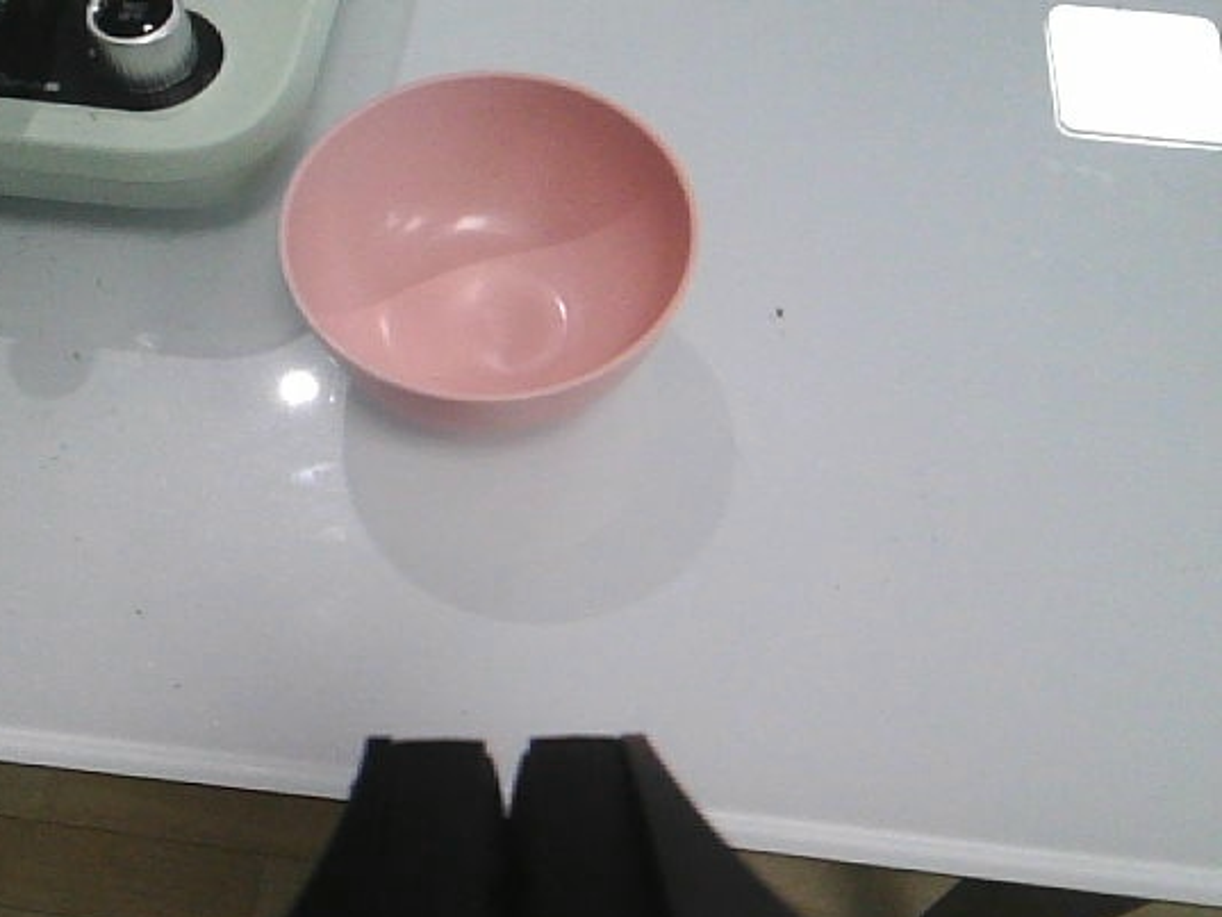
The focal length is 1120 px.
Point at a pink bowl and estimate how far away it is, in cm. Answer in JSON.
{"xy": [490, 228], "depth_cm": 40.4}
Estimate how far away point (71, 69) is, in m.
0.390
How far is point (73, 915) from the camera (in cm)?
109.3
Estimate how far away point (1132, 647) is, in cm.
35.4
